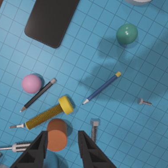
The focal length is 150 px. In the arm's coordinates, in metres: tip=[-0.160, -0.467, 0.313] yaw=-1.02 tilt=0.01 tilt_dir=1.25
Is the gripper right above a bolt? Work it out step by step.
Bolt: at (51, 113)
Where the gripper would land: (63, 84)
Error right in the picture ≈ -0.025 m
Error up in the picture ≈ -0.055 m
Picture right, in the arm's axes = (cos(yaw), sin(yaw)) = (cos(-1.02), sin(-1.02)) = (0.523, -0.852)
Picture up, in the arm's axes = (-sin(yaw), cos(yaw)) = (0.852, 0.523)
Move = error right × picture right + error up × picture up = -0.025 × (0.523, -0.852) + (-0.055) × (0.852, 0.523) = (-0.060, -0.007) m
Target = tip + move = (-0.160, -0.467) + (-0.060, -0.007) = (-0.220, -0.474) m
Distance to move = √((-0.060)² + (-0.007)²) = 0.060 m
Lined up (within 0.02 m)? 0.060 ≥ 0.02, so no
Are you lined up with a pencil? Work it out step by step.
Pencil: at (39, 94)
Where the gripper would land: (63, 84)
Error right in the picture ≈ -0.052 m
Error up in the picture ≈ -0.020 m
Picture right, in the arm's axes = (cos(yaw), sin(yaw)) = (cos(-1.02), sin(-1.02)) = (0.523, -0.852)
Picture up, in the arm's axes = (-sin(yaw), cos(yaw)) = (0.852, 0.523)
Move = error right × picture right + error up × picture up = -0.052 × (0.523, -0.852) + (-0.020) × (0.852, 0.523) = (-0.044, 0.034) m
Target = tip + move = (-0.160, -0.467) + (-0.044, 0.034) = (-0.204, -0.433) m
Distance to move = √((-0.044)² + 0.034²) = 0.056 m
Lined up (within 0.02 m)? 0.056 ≥ 0.02, so no
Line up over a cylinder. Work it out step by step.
Cylinder: at (57, 134)
Where the gripper would land: (63, 84)
Error right in the picture ≈ -0.012 m
Error up in the picture ≈ -0.086 m
Picture right, in the arm's axes = (cos(yaw), sin(yaw)) = (cos(-1.02), sin(-1.02)) = (0.523, -0.852)
Picture up, in the arm's axes = (-sin(yaw), cos(yaw)) = (0.852, 0.523)
Move = error right × picture right + error up × picture up = -0.012 × (0.523, -0.852) + (-0.086) × (0.852, 0.523) = (-0.080, -0.035) m
Target = tip + move = (-0.160, -0.467) + (-0.080, -0.035) = (-0.240, -0.502) m
Distance to move = √((-0.080)² + (-0.035)²) = 0.087 m
Lined up to begin with (within 0.02 m)? 0.087 ≥ 0.02, so no
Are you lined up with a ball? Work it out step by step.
Ball: at (31, 83)
Where the gripper would land: (63, 84)
Error right in the picture ≈ -0.061 m
Error up in the picture ≈ 0.008 m
Picture right, in the arm's axes = (cos(yaw), sin(yaw)) = (cos(-1.02), sin(-1.02)) = (0.523, -0.852)
Picture up, in the arm's axes = (-sin(yaw), cos(yaw)) = (0.852, 0.523)
Move = error right × picture right + error up × picture up = -0.061 × (0.523, -0.852) + 0.008 × (0.852, 0.523) = (-0.025, 0.056) m
Target = tip + move = (-0.160, -0.467) + (-0.025, 0.056) = (-0.185, -0.411) m
Distance to move = √((-0.025)² + 0.056²) = 0.061 m
Lined up (within 0.02 m)? 0.061 ≥ 0.02, so no
